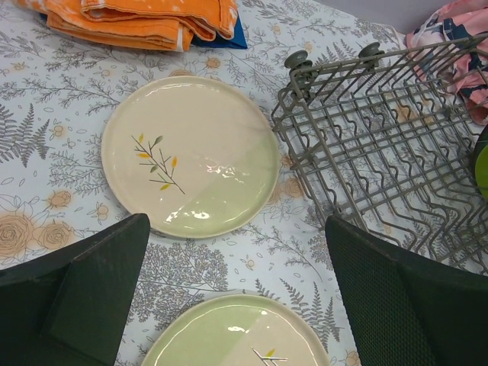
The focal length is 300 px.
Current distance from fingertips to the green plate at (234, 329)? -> 209 mm
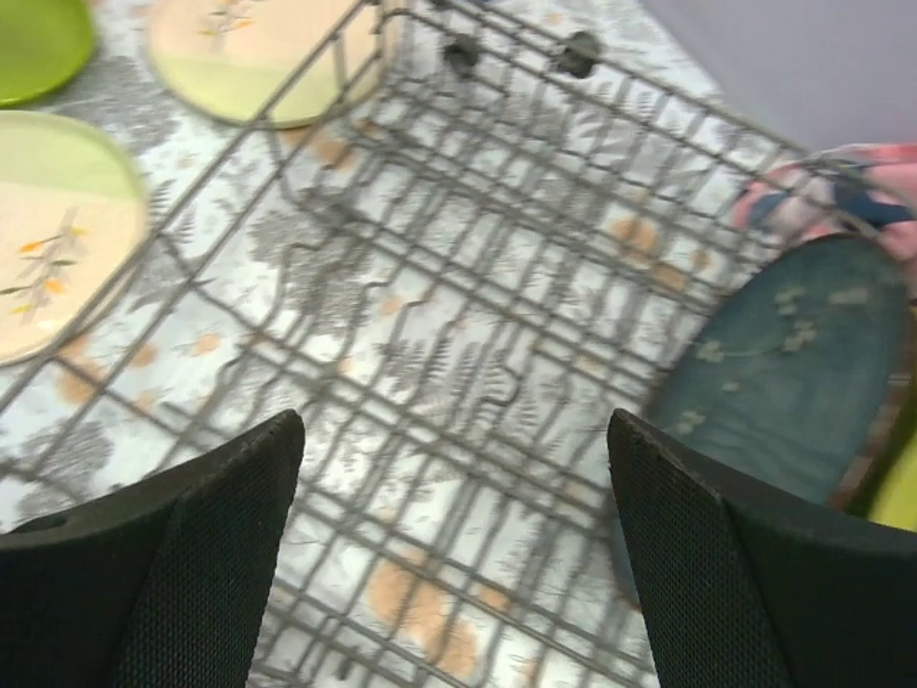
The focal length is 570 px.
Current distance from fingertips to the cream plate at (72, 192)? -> 409 mm
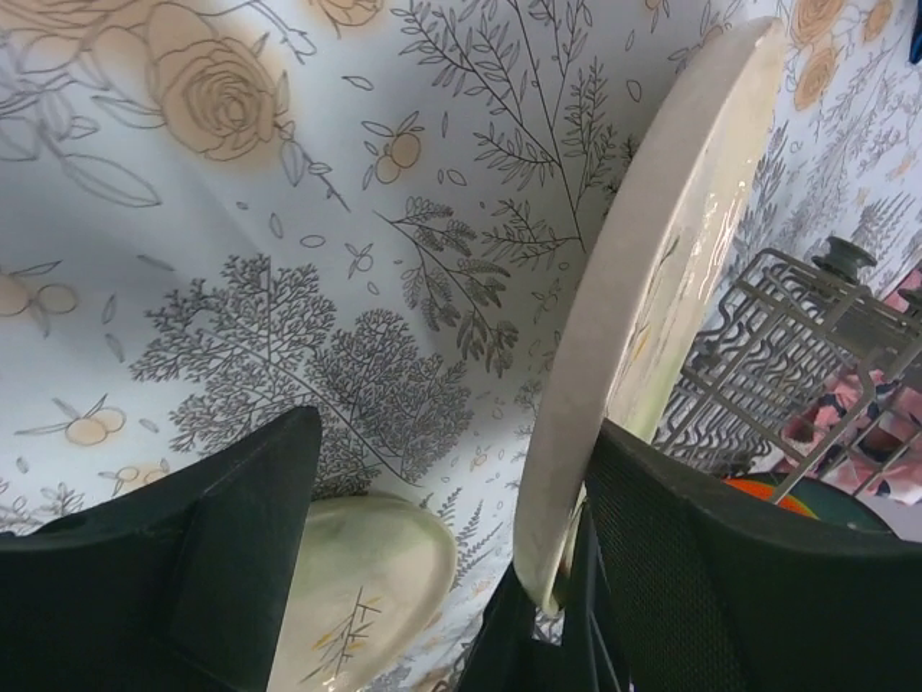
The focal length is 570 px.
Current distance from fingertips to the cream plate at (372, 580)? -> 172 mm
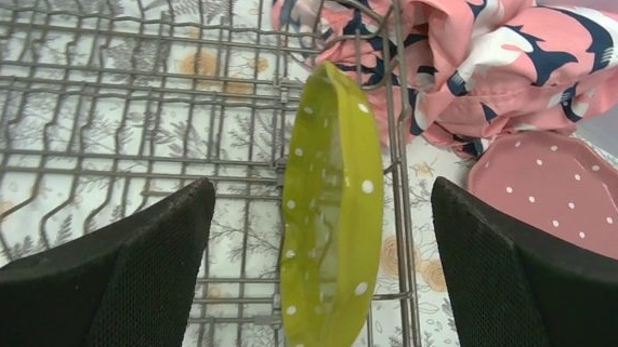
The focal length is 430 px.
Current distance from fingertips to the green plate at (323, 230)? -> 164 mm
